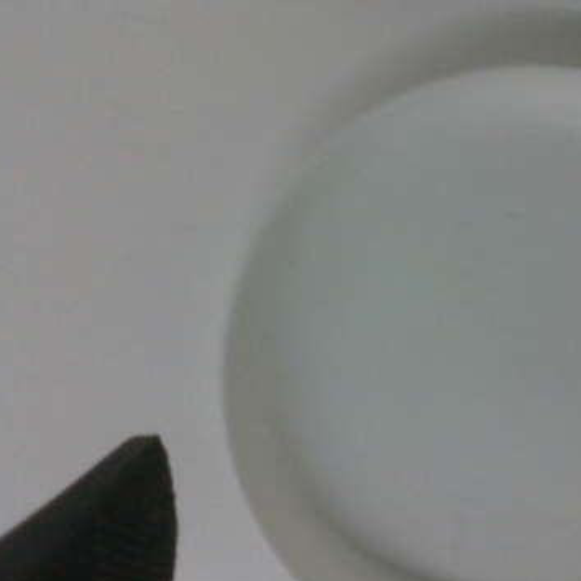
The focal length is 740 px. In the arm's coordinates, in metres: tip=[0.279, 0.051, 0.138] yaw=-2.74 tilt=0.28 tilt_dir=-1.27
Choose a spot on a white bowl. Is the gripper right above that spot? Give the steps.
White bowl: pixel (529, 327)
Going straight down, the gripper lands at: (388, 349)
Gap right in the picture ~ 0.044 m
Gap up in the picture ~ 0.005 m
Picture right, in the arm's axes = (cos(yaw), sin(yaw)) = (cos(-2.74), sin(-2.74)) = (-0.920, -0.391)
Picture up, in the arm's axes = (-sin(yaw), cos(yaw)) = (0.391, -0.920)
Move = gap right * picture right + gap up * picture up = 0.044 * (-0.920, -0.391) + 0.005 * (0.391, -0.920) = (-0.039, -0.022) m
Goal = tip + move = (0.279, 0.051) + (-0.039, -0.022) = (0.240, 0.029) m
Distance to move = sqrt((-0.039)**2 + (-0.022)**2) = 0.045 m
Lined up (within 0.02 m)? 0.045 >= 0.02, so no
